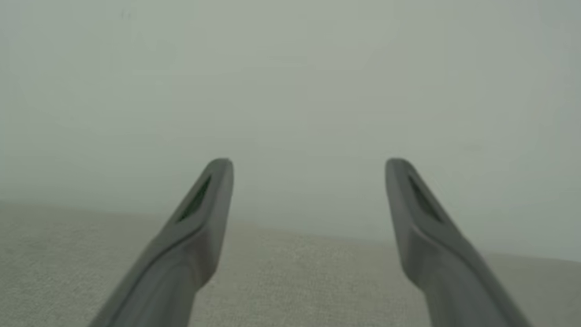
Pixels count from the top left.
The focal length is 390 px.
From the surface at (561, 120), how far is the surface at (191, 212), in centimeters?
59.2cm

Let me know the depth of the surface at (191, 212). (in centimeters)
9.1cm

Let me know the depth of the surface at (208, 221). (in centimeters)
8.7cm

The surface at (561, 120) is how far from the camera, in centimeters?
51.8cm

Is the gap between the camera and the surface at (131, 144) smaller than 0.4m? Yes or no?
no

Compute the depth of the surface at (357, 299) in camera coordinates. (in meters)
0.350m

